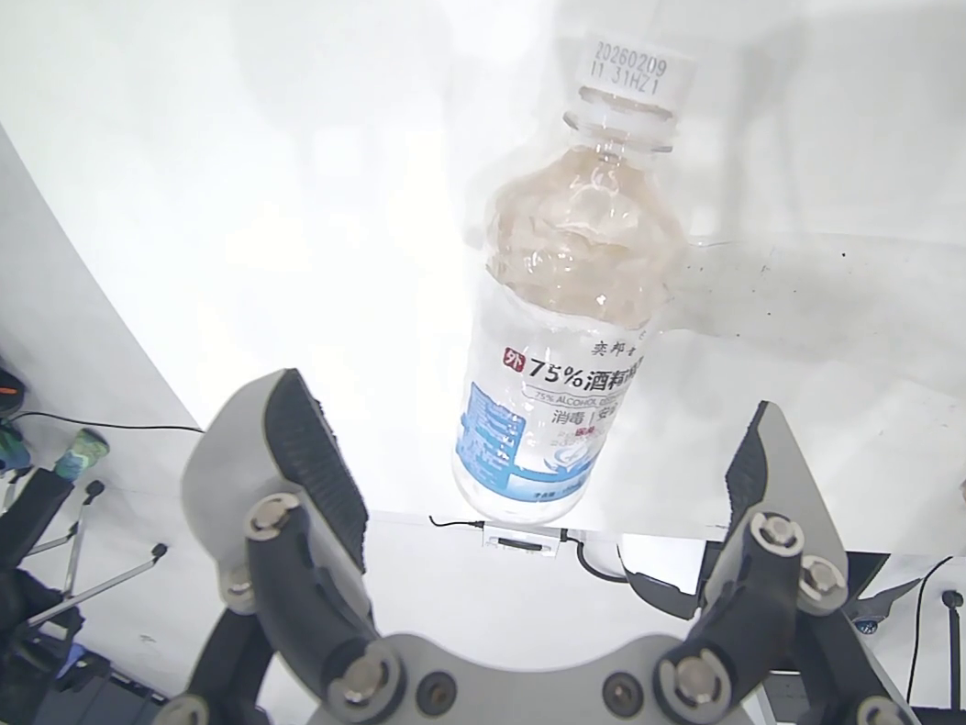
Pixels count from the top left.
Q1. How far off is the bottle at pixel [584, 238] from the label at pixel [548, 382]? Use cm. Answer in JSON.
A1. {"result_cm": 4.5}

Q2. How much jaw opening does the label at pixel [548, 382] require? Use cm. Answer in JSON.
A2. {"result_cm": 5.5}

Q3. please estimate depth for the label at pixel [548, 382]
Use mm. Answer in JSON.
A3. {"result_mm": 141}

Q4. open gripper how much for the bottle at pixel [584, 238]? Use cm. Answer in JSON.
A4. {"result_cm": 5.8}

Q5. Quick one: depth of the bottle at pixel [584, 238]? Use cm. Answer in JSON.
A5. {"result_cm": 12.5}

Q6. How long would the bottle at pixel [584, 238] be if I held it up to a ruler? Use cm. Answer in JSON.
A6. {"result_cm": 16.6}

